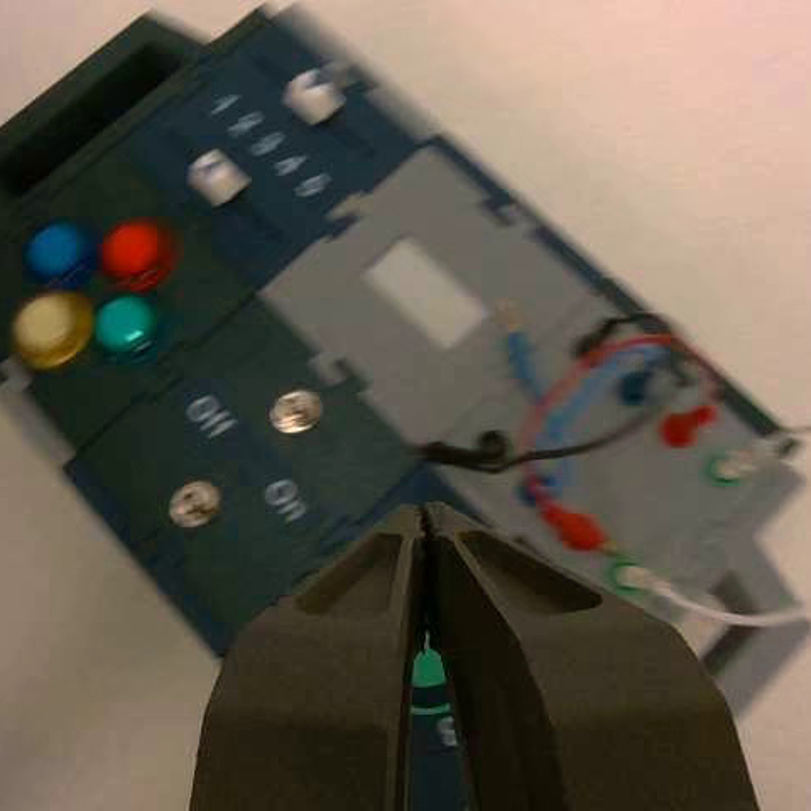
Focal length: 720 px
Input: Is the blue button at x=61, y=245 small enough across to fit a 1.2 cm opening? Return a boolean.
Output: False
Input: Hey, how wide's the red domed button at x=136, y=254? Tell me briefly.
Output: Somewhere near 3.0 cm.
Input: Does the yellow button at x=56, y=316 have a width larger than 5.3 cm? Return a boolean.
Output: False
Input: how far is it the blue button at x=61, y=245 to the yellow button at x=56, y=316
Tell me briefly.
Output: About 3.1 cm, straight-line.
